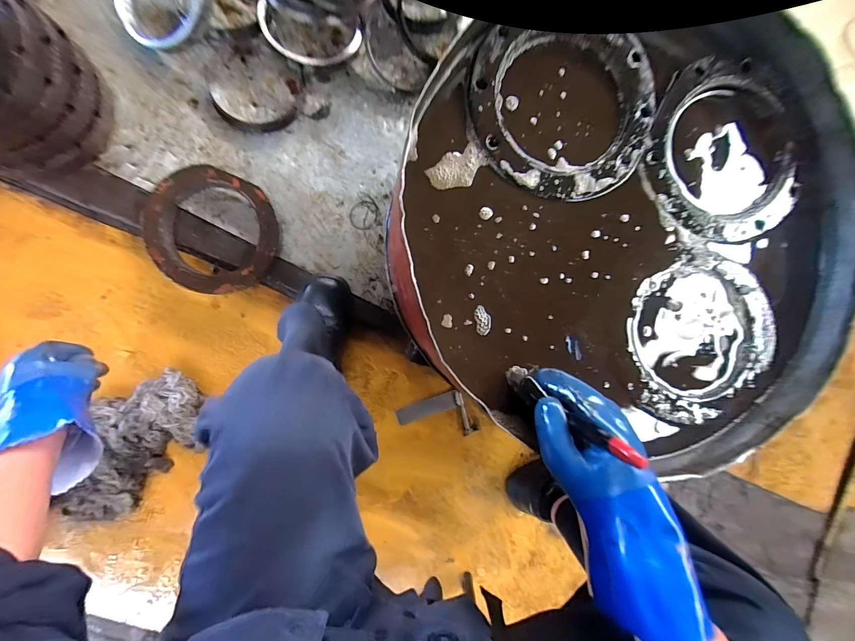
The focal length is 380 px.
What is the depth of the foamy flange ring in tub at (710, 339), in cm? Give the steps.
Edges: (701, 253), (701, 424)
True size ≈ 21.2 cm
Size in pixels = 424 − 253 = 171 px
Distance from the camera = focal length × true size / size in pixels = 380 × 21.2 / 171 = 47.1 cm
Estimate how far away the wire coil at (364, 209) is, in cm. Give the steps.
Edges: (364, 192), (364, 231)
True size ≈ 7.4 cm
Size in pixels = 231 − 192 = 39 px
Distance from the camera = focal length × true size / size in pixels = 380 × 7.4 / 39 = 72.1 cm
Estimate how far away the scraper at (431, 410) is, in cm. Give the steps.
Edges: (398, 423), (465, 402)
True size ≈ 14.4 cm
Size in pixels = √((465 − 398)² + (423 − 402)²) = 70 px
Distance from the camera = focal length × true size / size in pixels = 380 × 14.4 / 70 = 78.2 cm
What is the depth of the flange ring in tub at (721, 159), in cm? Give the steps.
Edges: (718, 55), (718, 243)
True size ≈ 23.7 cm
Size in pixels = 243 − 55 = 188 px
Distance from the camera = focal length × true size / size in pixels = 380 × 23.7 / 188 = 47.9 cm
